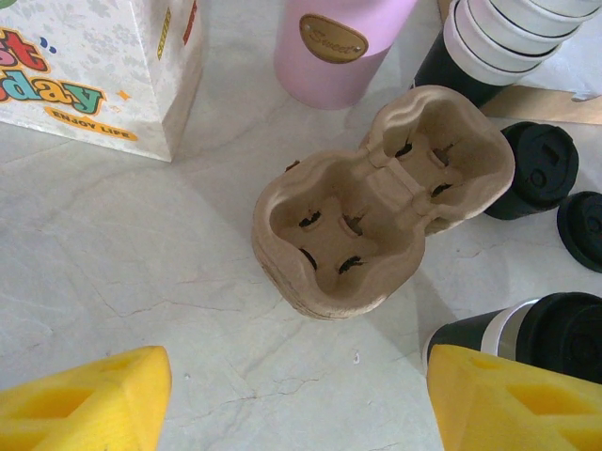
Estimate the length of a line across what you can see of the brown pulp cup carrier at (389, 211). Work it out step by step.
Actual span: about 9.6 cm
Edge pixels: (334, 150), (424, 250)
Apparent span = sqrt((424 - 334)^2 + (250 - 150)^2) = 135 px
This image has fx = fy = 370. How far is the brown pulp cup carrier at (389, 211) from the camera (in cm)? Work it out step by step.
Depth = focal length * actual span / apparent span = 370 * 9.6 / 135 = 26.3 cm
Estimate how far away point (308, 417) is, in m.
0.288
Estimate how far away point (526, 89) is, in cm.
36.7
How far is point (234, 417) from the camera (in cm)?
27.8
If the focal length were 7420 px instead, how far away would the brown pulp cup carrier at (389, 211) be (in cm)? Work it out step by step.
Depth = focal length * actual span / apparent span = 7420 * 9.6 / 135 = 527.6 cm
